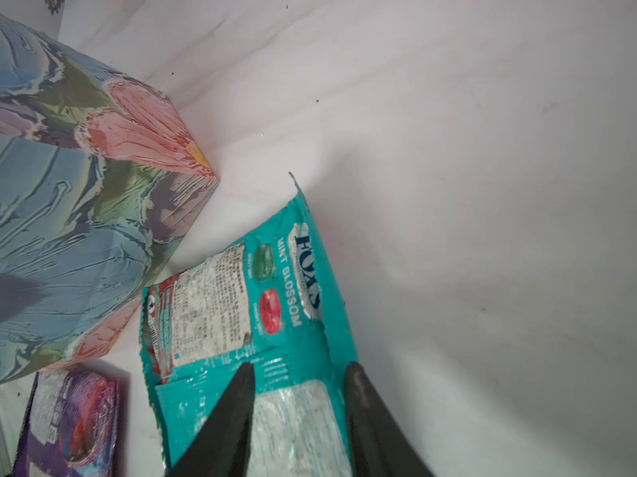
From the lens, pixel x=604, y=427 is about 9.1 cm away.
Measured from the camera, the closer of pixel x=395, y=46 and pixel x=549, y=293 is pixel x=549, y=293.
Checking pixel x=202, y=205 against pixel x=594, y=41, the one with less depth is pixel x=594, y=41.
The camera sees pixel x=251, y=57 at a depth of 16.5 cm.
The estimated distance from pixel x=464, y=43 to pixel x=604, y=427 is 13.0 cm.
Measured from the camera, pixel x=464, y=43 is 10.9 cm away.
